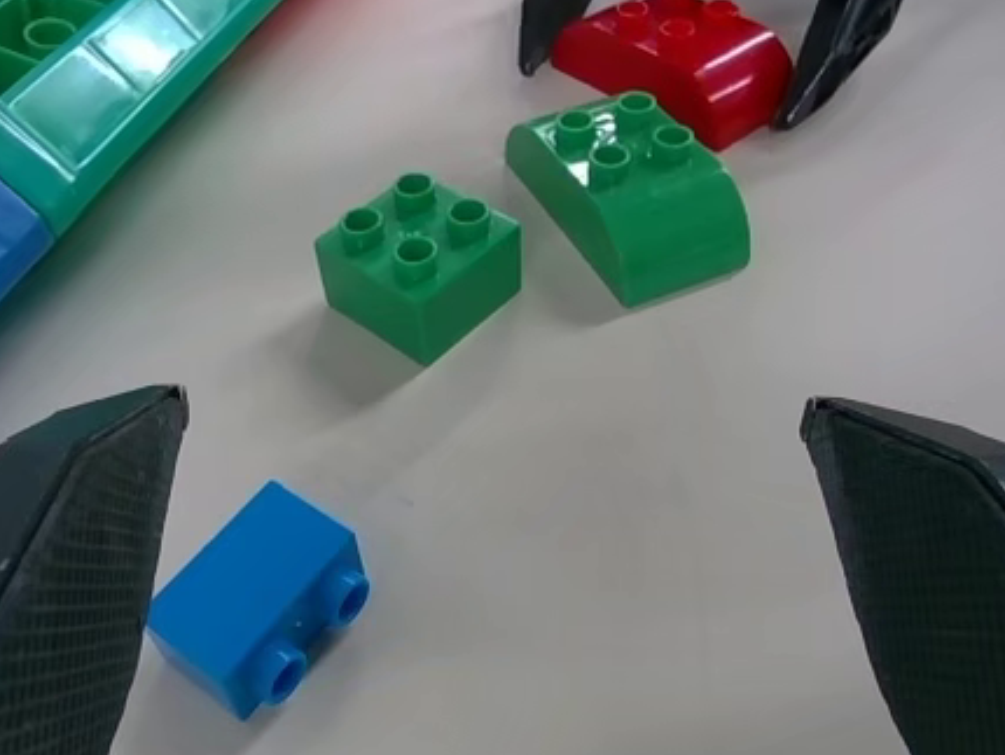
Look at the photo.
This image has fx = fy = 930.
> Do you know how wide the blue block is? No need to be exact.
3 cm
